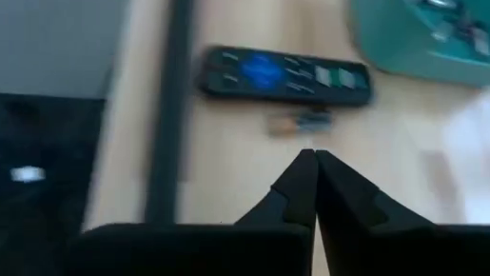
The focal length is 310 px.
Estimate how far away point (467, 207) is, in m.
0.270
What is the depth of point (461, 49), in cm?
34.9
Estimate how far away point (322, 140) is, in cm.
24.4
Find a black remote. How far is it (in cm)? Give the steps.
Pixel: (284, 77)
Opposite edges: (284, 102), (288, 53)
Size in pixels = √((288 − 284)² + (102 − 53)²) = 49 px
Physical size ≈ 3.9 cm
Depth = focal length × physical size / size in pixels = 310 × 3.9 / 49 = 24.7 cm
